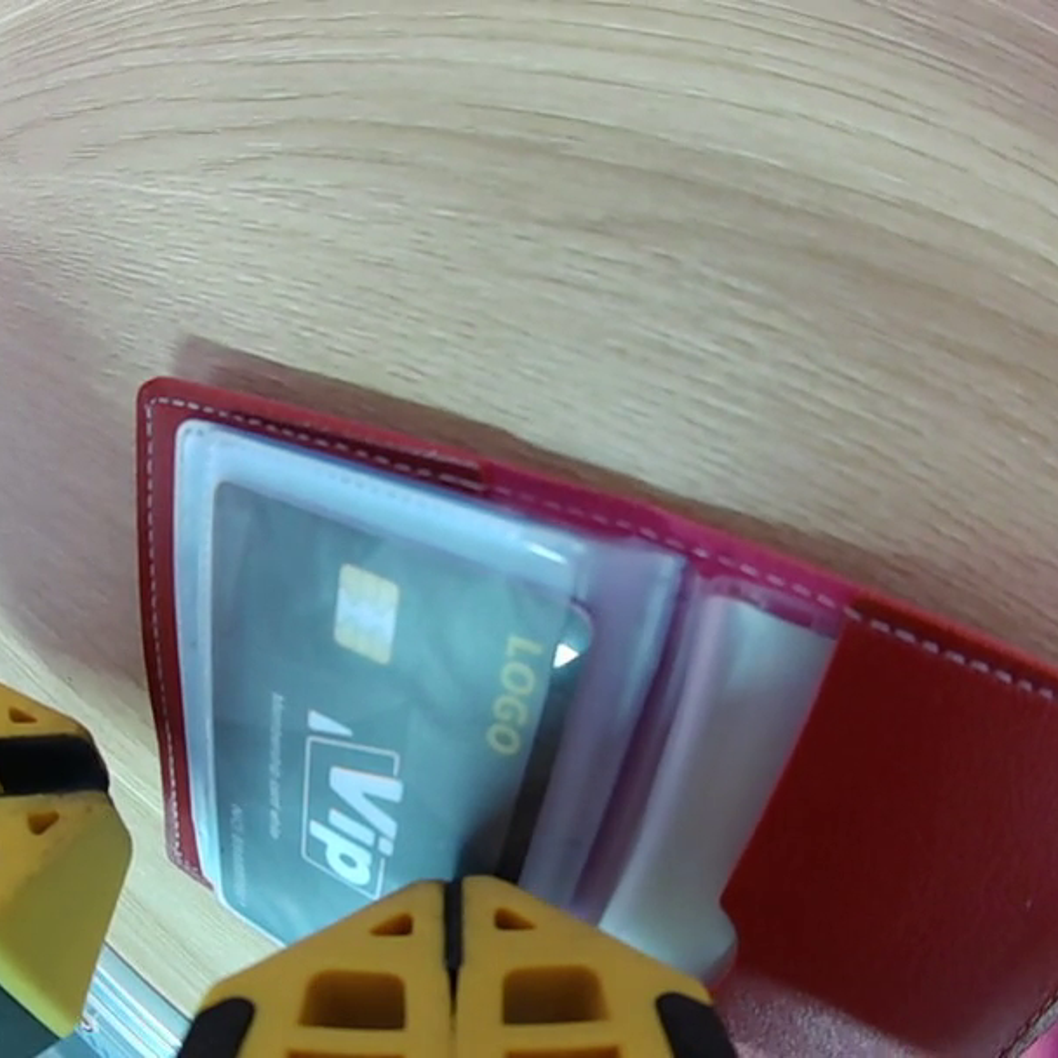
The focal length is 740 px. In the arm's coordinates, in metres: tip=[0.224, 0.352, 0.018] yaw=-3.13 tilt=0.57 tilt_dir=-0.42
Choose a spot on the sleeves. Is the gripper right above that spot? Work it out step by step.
Sleeves: at (630, 698)
Where the gripper would land: (507, 859)
Offset right in the image ≈ 0.016 m
Offset up in the image ≈ 0.034 m
Image right, in the arm's axes = (cos(yaw), sin(yaw)) = (cos(-3.13), sin(-3.13)) = (-1.000, -0.012)
Image up, in the arm's axes = (-sin(yaw), cos(yaw)) = (0.012, -1.000)
Move = offset right × image right + offset up × image up = 0.016 × (-1.000, -0.012) + 0.034 × (0.012, -1.000) = (-0.016, -0.034) m
Goal = tip + move = (0.224, 0.352) + (-0.016, -0.034) = (0.208, 0.318) m
Length of the move = √((-0.016)² + (-0.034)²) = 0.038 m
Lined up (within 0.02 m)? 0.038 ≥ 0.02, so no
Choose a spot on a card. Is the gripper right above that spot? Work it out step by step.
Card: at (369, 729)
Where the gripper would land: (507, 859)
Offset right in the image ≈ -0.018 m
Offset up in the image ≈ 0.022 m
Image right, in the arm's axes = (cos(yaw), sin(yaw)) = (cos(-3.13), sin(-3.13)) = (-1.000, -0.012)
Image up, in the arm's axes = (-sin(yaw), cos(yaw)) = (0.012, -1.000)
Move = offset right × image right + offset up × image up = -0.018 × (-1.000, -0.012) + 0.022 × (0.012, -1.000) = (0.018, -0.022) m
Goal = tip + move = (0.224, 0.352) + (0.018, -0.022) = (0.242, 0.330) m
Length of the move = √(0.018² + (-0.022)²) = 0.028 m
Lined up (within 0.02 m)? 0.028 ≥ 0.02, so no
